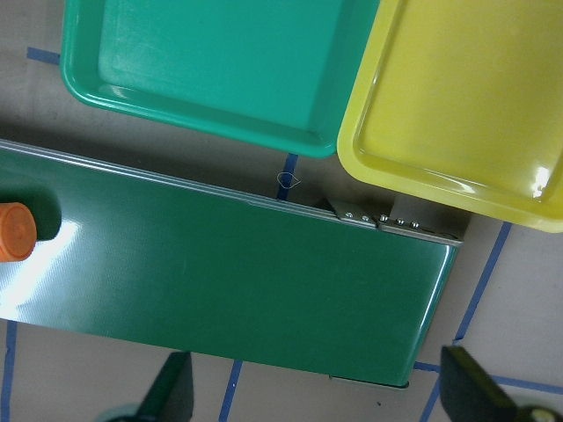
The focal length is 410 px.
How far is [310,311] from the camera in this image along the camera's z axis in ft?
1.198

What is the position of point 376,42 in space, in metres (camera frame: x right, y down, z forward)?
(0.077, -0.140, 0.339)

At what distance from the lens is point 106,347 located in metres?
0.442

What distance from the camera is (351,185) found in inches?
15.90

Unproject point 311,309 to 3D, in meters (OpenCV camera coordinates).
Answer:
(0.025, 0.087, 0.364)

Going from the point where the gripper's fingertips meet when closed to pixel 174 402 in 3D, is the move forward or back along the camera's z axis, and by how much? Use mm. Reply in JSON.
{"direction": "back", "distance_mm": 38}

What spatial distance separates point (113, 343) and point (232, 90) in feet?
0.970

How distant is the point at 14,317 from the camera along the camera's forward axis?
348 millimetres

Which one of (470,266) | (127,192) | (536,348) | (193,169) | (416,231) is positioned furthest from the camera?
(536,348)

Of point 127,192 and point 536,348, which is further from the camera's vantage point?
point 536,348

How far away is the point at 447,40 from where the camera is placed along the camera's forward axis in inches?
14.44

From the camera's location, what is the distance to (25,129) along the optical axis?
372 mm

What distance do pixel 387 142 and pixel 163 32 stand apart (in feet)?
0.738

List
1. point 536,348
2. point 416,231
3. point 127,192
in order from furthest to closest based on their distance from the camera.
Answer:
point 536,348
point 416,231
point 127,192

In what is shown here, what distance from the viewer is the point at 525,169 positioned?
1.332 ft

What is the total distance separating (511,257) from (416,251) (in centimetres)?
15.3

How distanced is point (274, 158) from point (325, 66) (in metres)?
0.095

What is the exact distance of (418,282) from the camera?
363 millimetres

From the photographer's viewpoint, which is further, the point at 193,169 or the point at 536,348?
the point at 536,348

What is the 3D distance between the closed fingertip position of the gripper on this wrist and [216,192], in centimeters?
19.7

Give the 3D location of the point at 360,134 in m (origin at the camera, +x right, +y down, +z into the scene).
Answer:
(0.072, -0.072, 0.382)

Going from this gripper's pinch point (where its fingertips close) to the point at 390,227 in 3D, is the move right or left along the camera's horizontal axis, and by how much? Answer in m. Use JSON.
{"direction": "right", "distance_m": 0.078}

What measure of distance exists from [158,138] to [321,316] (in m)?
0.221

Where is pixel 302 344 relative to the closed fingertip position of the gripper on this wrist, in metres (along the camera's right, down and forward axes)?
(0.005, 0.064, 0.214)

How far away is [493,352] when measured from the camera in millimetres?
472

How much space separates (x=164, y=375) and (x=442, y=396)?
3.79 inches

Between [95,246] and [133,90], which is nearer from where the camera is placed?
[95,246]
